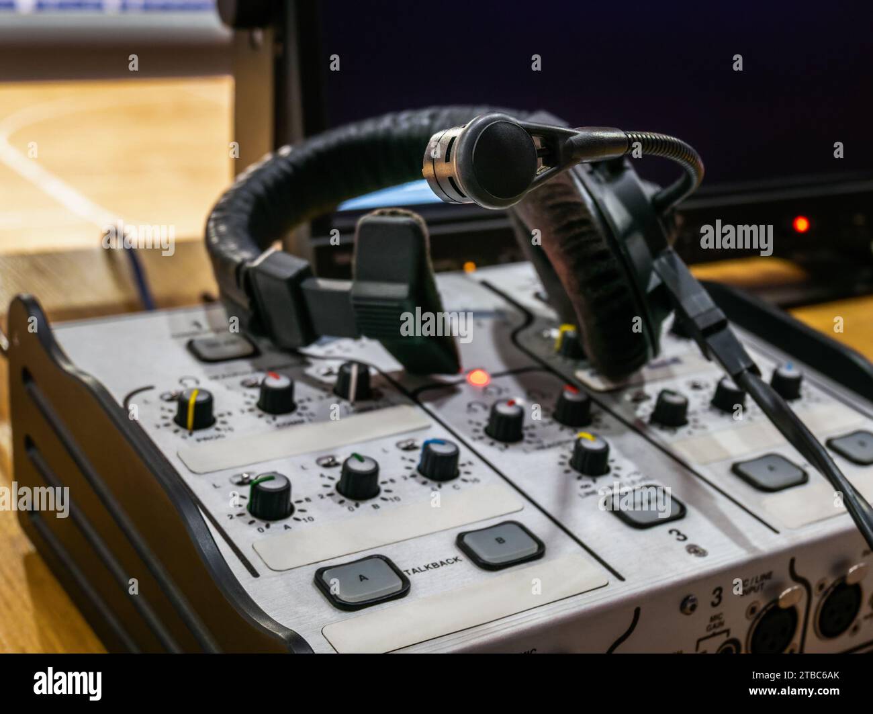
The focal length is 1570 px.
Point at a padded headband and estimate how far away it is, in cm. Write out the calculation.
Location: (316, 185)
Endpoints: (209, 250), (526, 111)
Apparent size = √((526 - 209)² + (250 - 111)²) = 346 px
Real size ≈ 16.3 cm
Depth = focal length · real size / apparent size = 1570 · 16.3 / 346 = 74.0 cm
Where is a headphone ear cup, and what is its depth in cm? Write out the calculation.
Location: (587, 275)
Endpoints: (546, 184), (631, 371)
Apparent size = √((631 - 546)² + (371 - 184)²) = 205 px
Real size ≈ 8.6 cm
Depth = focal length · real size / apparent size = 1570 · 8.6 / 205 = 65.9 cm
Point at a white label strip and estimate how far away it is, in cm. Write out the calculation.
Location: (463, 606)
Endpoints: (329, 641), (599, 570)
Apparent size = √((599 - 329)² + (641 - 570)²) = 279 px
Real size ≈ 9.8 cm
Depth = focal length · real size / apparent size = 1570 · 9.8 / 279 = 55.1 cm
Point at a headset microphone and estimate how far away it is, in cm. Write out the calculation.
Location: (509, 158)
Endpoints: (424, 172), (626, 139)
Apparent size = √((626 - 424)² + (172 - 139)²) = 205 px
Real size ≈ 6.8 cm
Depth = focal length · real size / apparent size = 1570 · 6.8 / 205 = 52.1 cm
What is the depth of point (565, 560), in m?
0.58
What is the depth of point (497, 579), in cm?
56.7
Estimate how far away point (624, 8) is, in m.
0.90
